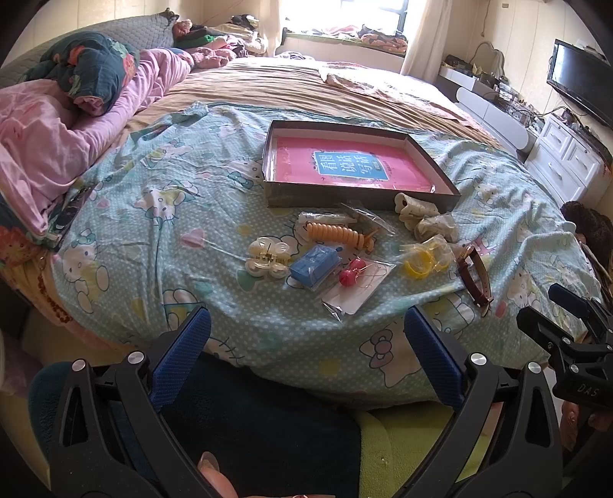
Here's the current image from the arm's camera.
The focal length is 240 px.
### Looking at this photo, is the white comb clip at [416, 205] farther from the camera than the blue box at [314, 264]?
Yes

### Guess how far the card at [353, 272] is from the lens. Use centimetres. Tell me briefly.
22.5 centimeters.

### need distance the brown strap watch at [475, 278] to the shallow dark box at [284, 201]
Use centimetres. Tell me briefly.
Close to 27.2 centimeters.

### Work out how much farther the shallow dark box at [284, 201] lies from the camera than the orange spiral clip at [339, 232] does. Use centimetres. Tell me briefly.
The shallow dark box at [284, 201] sits 4.9 centimeters further back.

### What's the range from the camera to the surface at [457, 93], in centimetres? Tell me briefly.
I'd estimate 170.8 centimeters.

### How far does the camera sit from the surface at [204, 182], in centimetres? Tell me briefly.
Its depth is about 32.9 centimeters.

